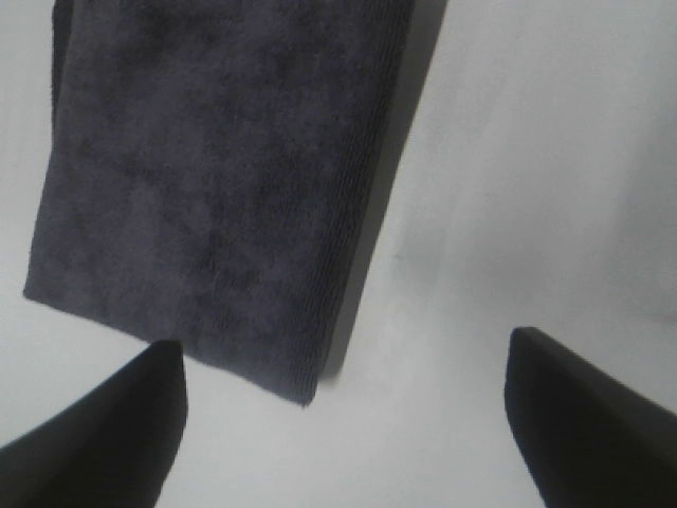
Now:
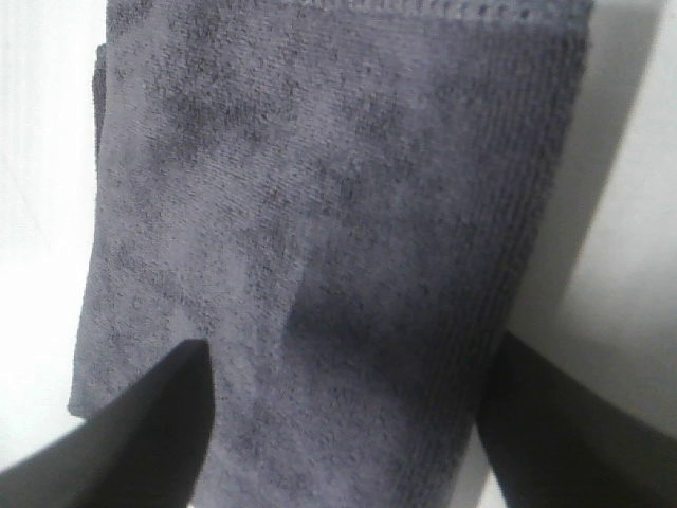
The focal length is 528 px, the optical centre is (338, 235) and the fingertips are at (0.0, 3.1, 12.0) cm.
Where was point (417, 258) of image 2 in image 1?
[330, 101]
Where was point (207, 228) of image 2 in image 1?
[169, 110]
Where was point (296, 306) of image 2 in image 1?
[244, 153]
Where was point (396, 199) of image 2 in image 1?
[316, 65]
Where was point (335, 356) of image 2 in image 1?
[274, 179]
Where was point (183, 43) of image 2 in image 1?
out of view
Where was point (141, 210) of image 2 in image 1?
[105, 106]
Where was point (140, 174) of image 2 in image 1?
[107, 75]
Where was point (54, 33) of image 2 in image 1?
out of view
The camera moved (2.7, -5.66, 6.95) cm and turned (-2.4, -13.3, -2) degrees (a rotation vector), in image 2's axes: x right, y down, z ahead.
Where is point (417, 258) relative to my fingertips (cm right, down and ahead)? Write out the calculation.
In image 1: (330, 101)
Lens distortion: small
With the camera's turn undone = (330, 101) rotated by (2.4, 13.3, 2) degrees = (460, 75)
Disparity in y = 75 − 258 = -183 px
Pixels from centre = 75 − 235 = -160 px
Depth = (focal length × move down − pixels from centre × move ahead) ÷ disparity = (528 × (-5.66) − (-160) × 6.95) ÷ (-183) = (-2988.48 − (-1112)) ÷ (-183) = -1876.48 ÷ (-183) = 10.3 cm
Right of the camera = (x − centre x) × depth ÷ focal length = (417 − 338) × 10.3 ÷ 528 = 1.5 cm
Down from the camera = (y − centre y) × depth ÷ focal length = (258 − 235) × 10.3 ÷ 528 = 0.4 cm
From the fingertips = (right, down, depth) − fingertips = (1.5, 0.4, 10.3) − (0.0, 3.1, 12.0) = (1.5, -2.7, -1.7) cm
If I closed now, would that point be between the fingertips? no
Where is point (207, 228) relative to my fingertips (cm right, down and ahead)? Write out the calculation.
In image 1: (169, 110)
Lens distortion: small
With the camera's turn undone = (169, 110) rotated by (2.4, 13.3, 2) degrees = (300, 89)
Disparity in y = 89 − 228 = -139 px
Pixels from centre = 89 − 235 = -146 px
Depth = (focal length × move down − pixels from centre × move ahead) ÷ disparity = (528 × (-5.66) − (-146) × 6.95) ÷ (-139) = (-2988.48 − (-1014.7)) ÷ (-139) = -1973.78 ÷ (-139) = 14.2 cm
Right of the camera = (x − centre x) × depth ÷ focal length = (207 − 338) × 14.2 ÷ 528 = -3.5 cm
Down from the camera = (y − centre y) × depth ÷ focal length = (228 − 235) × 14.2 ÷ 528 = -0.2 cm
From the fingertips = (right, down, depth) − fingertips = (-3.5, -0.2, 14.2) − (0.0, 3.1, 12.0) = (-3.5, -3.3, 2.2) cm
If I closed now, would that point be between the fingertips? no
